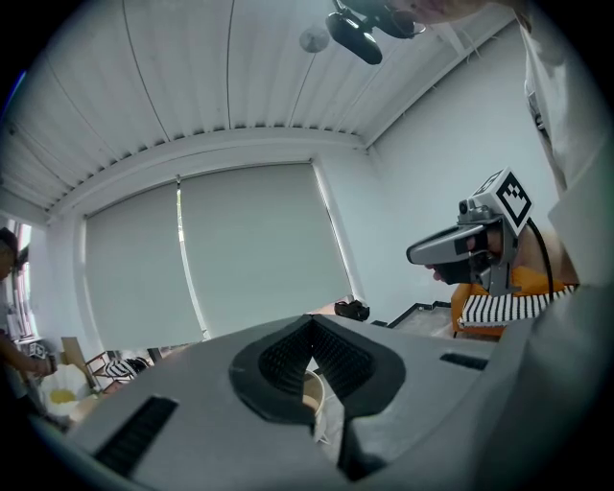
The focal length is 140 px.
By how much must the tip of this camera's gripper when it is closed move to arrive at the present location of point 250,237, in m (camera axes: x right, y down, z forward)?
(-0.626, -0.124, 1.379)

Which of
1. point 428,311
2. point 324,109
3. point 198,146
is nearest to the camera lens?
point 198,146

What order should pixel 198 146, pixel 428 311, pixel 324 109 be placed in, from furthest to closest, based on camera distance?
pixel 428 311
pixel 324 109
pixel 198 146

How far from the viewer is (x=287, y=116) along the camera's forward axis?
4.521 feet

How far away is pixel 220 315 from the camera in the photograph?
125.5 cm

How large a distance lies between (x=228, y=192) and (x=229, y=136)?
2.110 ft

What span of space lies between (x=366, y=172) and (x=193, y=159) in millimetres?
2302

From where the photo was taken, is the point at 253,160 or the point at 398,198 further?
the point at 398,198

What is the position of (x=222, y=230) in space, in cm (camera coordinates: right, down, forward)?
(-91.7, -14.1, 139.9)

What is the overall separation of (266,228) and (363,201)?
1.30 m

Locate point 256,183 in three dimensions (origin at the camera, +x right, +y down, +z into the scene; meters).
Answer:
(-0.622, -0.723, 1.606)

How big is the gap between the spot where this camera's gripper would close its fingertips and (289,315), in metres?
1.56

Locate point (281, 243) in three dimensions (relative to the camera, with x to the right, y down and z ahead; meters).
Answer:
(-0.300, -0.009, 1.587)

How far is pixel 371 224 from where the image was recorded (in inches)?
71.51

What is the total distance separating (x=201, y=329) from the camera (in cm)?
115.7

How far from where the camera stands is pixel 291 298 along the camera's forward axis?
1.52 m

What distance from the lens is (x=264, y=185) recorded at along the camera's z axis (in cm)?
163.3

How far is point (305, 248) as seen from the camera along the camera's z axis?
1.67 m

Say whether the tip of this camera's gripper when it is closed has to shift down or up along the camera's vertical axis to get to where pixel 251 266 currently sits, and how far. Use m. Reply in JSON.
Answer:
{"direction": "down", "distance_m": 0.179}

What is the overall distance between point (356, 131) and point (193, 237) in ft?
8.74

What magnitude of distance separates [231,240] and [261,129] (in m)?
1.34

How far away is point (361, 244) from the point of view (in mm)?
1698

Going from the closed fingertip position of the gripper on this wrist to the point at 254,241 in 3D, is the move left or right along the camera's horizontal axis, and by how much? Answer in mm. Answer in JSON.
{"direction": "left", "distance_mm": 585}

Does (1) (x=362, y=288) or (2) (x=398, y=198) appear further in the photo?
(2) (x=398, y=198)

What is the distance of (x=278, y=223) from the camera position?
5.292 ft

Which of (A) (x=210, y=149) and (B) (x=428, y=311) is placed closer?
(A) (x=210, y=149)

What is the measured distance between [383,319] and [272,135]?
8.738 feet
